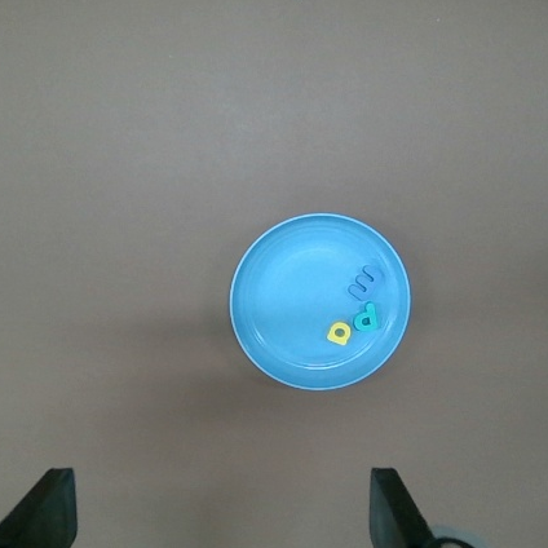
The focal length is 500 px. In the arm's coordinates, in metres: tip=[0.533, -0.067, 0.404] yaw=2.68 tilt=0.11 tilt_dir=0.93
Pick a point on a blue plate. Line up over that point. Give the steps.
Blue plate: pixel (319, 296)
Spot straight below the gripper: (253, 275)
Offset right in the picture ≈ 0.074 m
Offset up in the picture ≈ -0.027 m
Picture right, in the arm's axes = (cos(yaw), sin(yaw)) = (cos(2.68), sin(2.68)) = (-0.895, 0.445)
Picture up, in the arm's axes = (-sin(yaw), cos(yaw)) = (-0.445, -0.895)
Move = offset right × picture right + offset up × picture up = 0.074 × (-0.895, 0.445) + (-0.027) × (-0.445, -0.895) = (-0.054, 0.057) m
New position = tip + move = (0.533, -0.067) + (-0.054, 0.057) = (0.479, -0.010) m
Length of the move = √((-0.054)² + 0.057²) = 0.079 m
Already lined up (within 0.02 m)? 0.079 ≥ 0.02, so no
